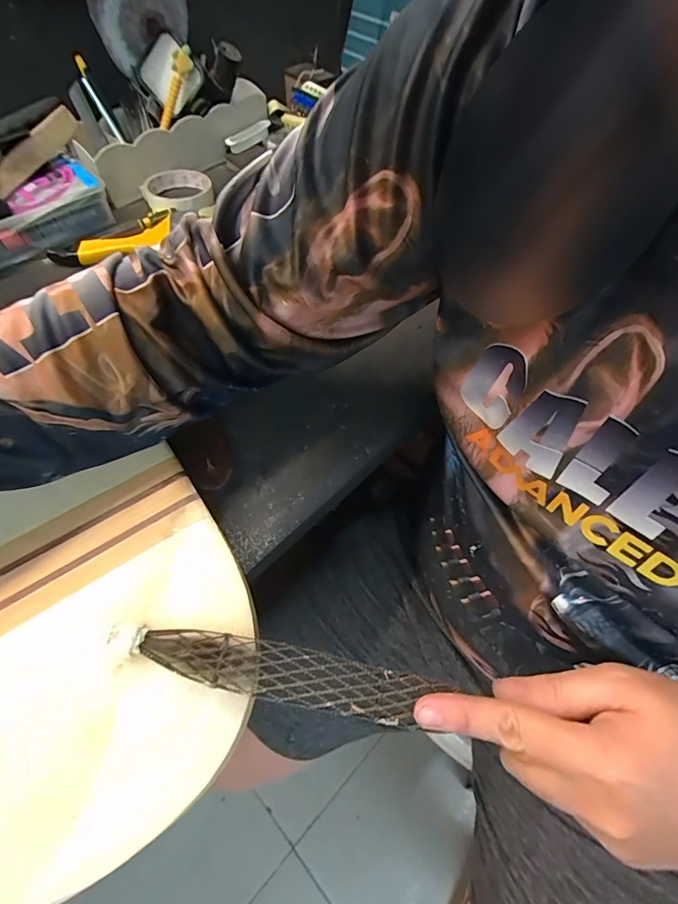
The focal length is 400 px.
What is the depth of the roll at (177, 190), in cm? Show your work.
Edge pixels: (140, 190), (213, 191)
True size across the line of sight: about 9.4 cm
Apparent size = sqrt((213 - 140)^2 + (191 - 190)^2) = 73 px
Distance = focal length * true size / apparent size = 400 * 9.4 / 73 = 51.5 cm
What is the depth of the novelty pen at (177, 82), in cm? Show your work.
Edge pixels: (186, 45), (168, 129)
True size across the line of sight: about 10.6 cm
Apparent size = sqrt((186 - 168)^2 + (129 - 45)^2) = 86 px
Distance = focal length * true size / apparent size = 400 * 10.6 / 86 = 49.3 cm
